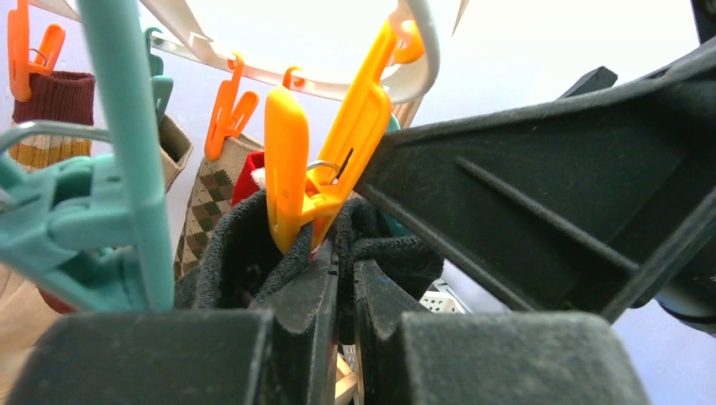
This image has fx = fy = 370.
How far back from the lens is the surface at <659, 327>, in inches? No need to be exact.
approx. 22 inches
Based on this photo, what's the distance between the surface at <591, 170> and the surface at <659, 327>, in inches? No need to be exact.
approx. 25 inches
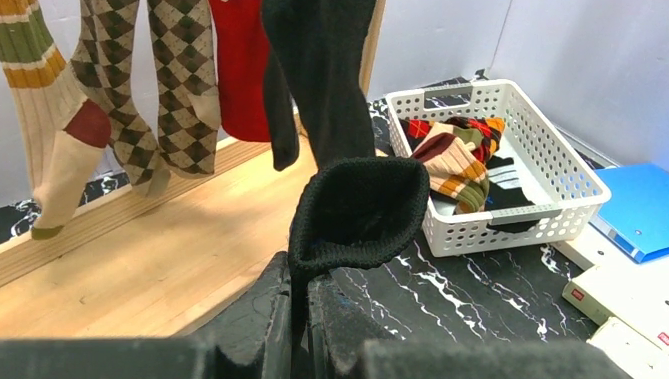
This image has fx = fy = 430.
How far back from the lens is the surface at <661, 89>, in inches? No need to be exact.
approx. 28 inches
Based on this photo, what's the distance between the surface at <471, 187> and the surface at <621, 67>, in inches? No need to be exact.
approx. 17 inches
